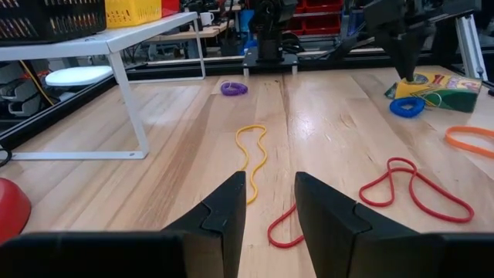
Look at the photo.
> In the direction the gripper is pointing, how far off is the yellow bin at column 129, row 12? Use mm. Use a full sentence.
Counting only the direction the gripper points, the yellow bin at column 129, row 12 is ahead of the jaw tips by 259 mm.
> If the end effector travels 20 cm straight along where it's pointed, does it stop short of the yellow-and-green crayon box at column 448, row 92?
Yes.
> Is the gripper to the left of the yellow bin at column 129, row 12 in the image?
No.
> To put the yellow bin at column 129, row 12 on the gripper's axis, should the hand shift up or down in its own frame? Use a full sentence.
For pointing at the yellow bin at column 129, row 12, the required vertical shift in the gripper frame is up.
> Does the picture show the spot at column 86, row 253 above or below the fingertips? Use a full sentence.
In the picture, the spot at column 86, row 253 is below the fingertips.
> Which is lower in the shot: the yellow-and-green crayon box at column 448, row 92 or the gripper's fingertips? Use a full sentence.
The gripper's fingertips are lower in the shot.
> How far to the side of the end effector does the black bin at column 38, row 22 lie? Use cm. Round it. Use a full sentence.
The lateral offset of the black bin at column 38, row 22 from the gripper fingertips is 20 cm to the left.
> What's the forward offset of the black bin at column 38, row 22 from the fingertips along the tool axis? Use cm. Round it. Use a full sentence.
Moving straight along its axis, the tool tip reaches the level of the black bin at column 38, row 22 after 15 cm.
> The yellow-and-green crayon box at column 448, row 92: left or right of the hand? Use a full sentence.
In the photo, the yellow-and-green crayon box at column 448, row 92 is found to the right of the gripper.
